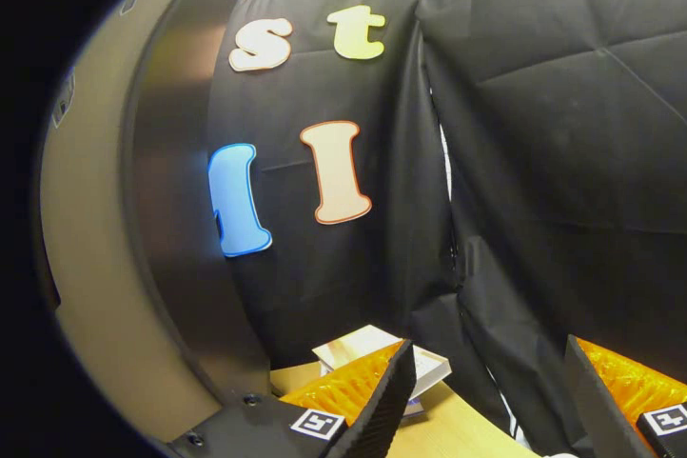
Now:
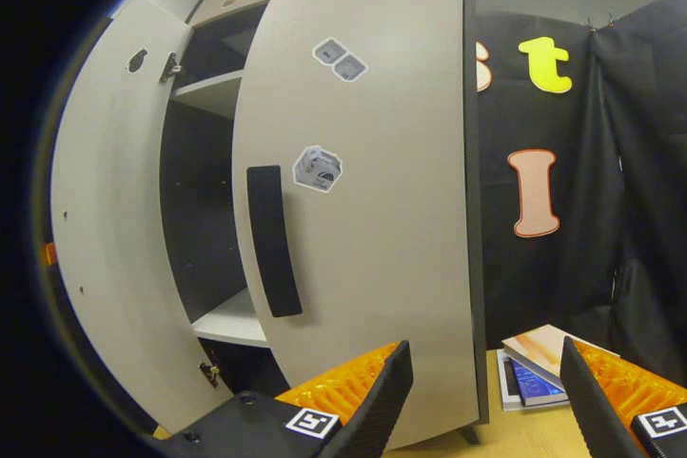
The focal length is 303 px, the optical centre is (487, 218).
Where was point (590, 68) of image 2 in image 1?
[412, 32]
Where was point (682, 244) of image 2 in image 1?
[516, 208]
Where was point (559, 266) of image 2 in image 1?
[385, 254]
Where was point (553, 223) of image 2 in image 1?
[363, 204]
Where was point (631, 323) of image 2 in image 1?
[484, 310]
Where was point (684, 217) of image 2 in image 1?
[512, 176]
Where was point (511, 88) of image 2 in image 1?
[311, 60]
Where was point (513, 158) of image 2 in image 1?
[306, 134]
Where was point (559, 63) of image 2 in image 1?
[371, 29]
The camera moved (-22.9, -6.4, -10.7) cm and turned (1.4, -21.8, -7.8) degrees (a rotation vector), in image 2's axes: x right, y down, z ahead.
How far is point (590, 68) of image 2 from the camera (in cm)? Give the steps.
Same point in image 1: (412, 32)
Lens distortion: too large to triangulate
Estimated depth ~ 99.1 cm
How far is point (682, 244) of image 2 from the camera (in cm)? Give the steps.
Same point in image 1: (516, 208)
Lens distortion: too large to triangulate
Estimated depth ~ 73.0 cm
